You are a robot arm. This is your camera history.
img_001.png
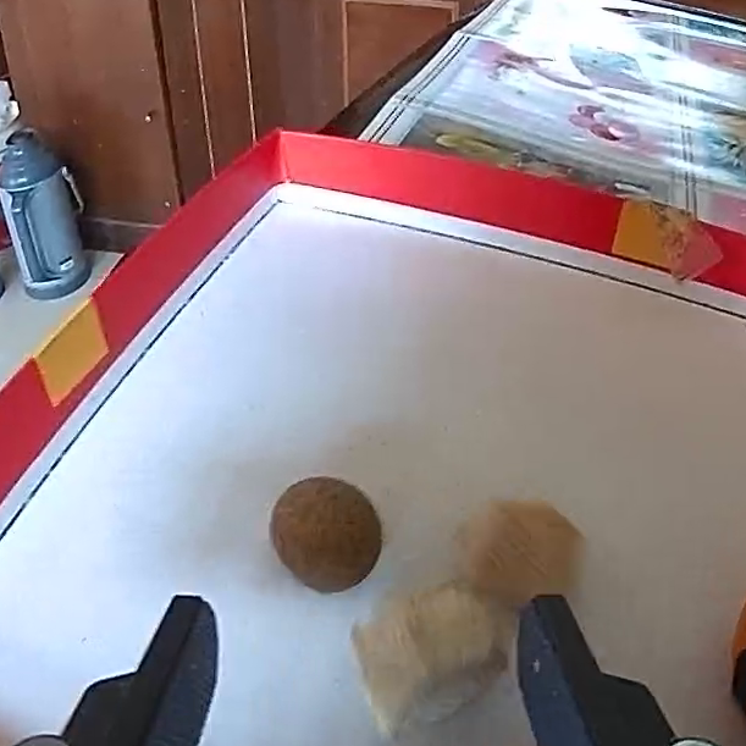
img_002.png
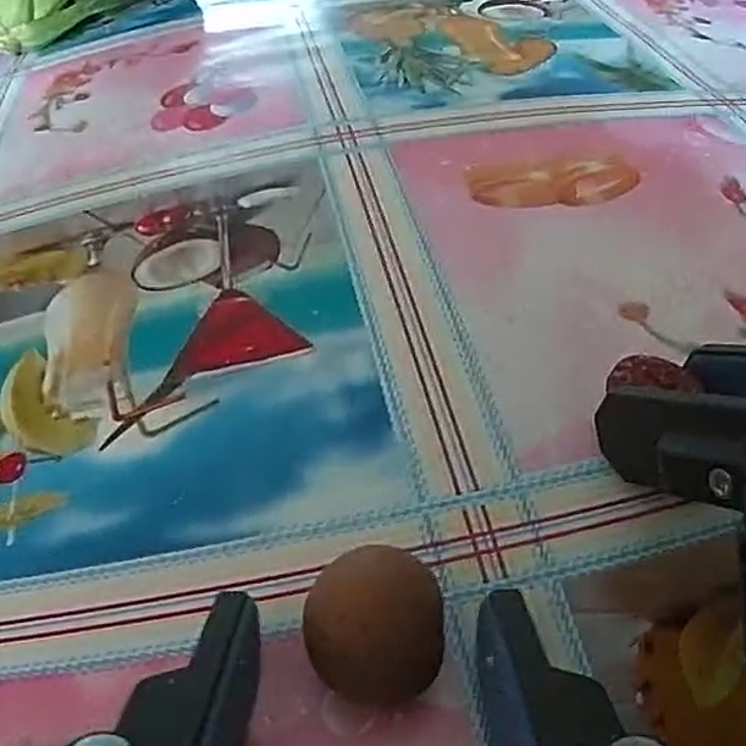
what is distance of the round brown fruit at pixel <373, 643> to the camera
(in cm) ~11.0 centimetres
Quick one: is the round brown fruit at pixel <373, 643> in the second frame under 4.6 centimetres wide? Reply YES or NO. YES
